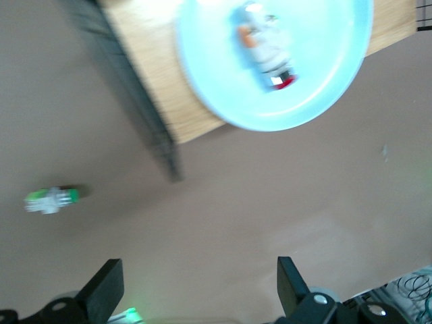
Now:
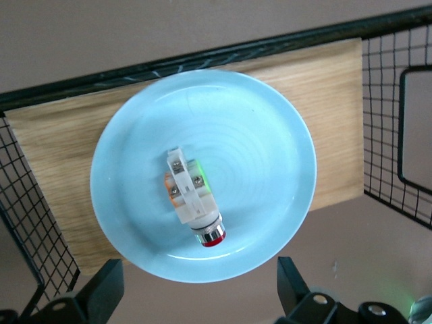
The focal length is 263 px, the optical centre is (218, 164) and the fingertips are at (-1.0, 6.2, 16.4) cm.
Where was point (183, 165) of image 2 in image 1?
[258, 6]
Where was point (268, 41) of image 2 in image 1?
out of view
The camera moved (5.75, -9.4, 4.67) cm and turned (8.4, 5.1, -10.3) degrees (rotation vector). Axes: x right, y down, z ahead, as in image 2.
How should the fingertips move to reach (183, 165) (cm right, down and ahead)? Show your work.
Match in image 1: (258, 6)
Lens distortion: small
Corrected for the turn = (258, 6) rotated by (-8.4, -5.1, 10.3) degrees = (254, 63)
Parallax in y = 63 - 165 = -102 px
Pixels from centre = 63 - 164 = -101 px
Depth = (focal length × move down - pixels from centre × move ahead) / parallax = (263 × (-9.4) - (-101) × 4.67) / (-102) = (-2472.2 - (-471.67)) / (-102) = -2000.53 / (-102) = 19.6 cm
Right of the camera = (x - centre x) × depth / focal length = (183 - 218) × 19.6 / 263 = -2.6 cm
Down from the camera = (y - centre y) × depth / focal length = (165 - 164) × 19.6 / 263 = 0.1 cm
From the fingertips = (right, down, depth) - fingertips = (-2.6, 0.1, 19.6) - (-1.0, 6.2, 16.4) = (-1.6, -6.1, 3.2) cm
Between the fingers? no
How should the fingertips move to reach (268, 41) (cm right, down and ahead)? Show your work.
Match in image 1: out of view, so can't triangulate
Estimated depth ≈ 15.7 cm
Right of the camera = (x - centre x) × depth / focal length = (268 - 218) × 15.7 / 263 = 3.0 cm
Down from the camera = (y - centre y) × depth / focal length = (41 - 164) × 15.7 / 263 = -7.3 cm
From the fingertips = (right, down, depth) - fingertips = (3.0, -7.3, 15.7) - (-1.0, 6.2, 16.4) = (4.0, -13.5, -0.7) cm
Between the fingers? no
